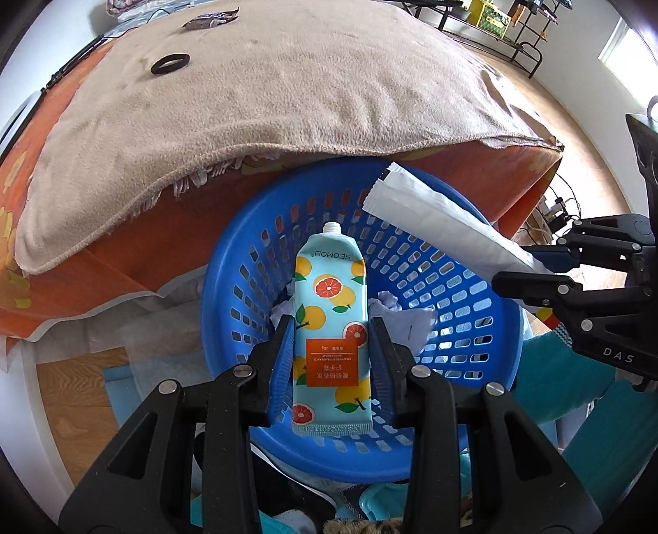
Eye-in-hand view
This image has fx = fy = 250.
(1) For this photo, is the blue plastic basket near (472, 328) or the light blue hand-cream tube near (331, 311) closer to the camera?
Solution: The light blue hand-cream tube
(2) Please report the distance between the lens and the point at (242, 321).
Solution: 196 millimetres
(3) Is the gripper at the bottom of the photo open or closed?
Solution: The gripper is open, with its two jaws spread apart.
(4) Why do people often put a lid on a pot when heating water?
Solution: A lid keeps the heat in, so the water boils faster.
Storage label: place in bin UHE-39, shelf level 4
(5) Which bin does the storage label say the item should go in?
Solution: The label says the item should go in bin UHE-39.
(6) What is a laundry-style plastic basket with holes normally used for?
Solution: It is normally used for holding and carrying clothes or other household items.
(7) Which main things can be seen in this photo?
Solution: Gripper, tube with fruit pictures, blue basket, beige blanket, orange bedding, black hair tie, wooden floor
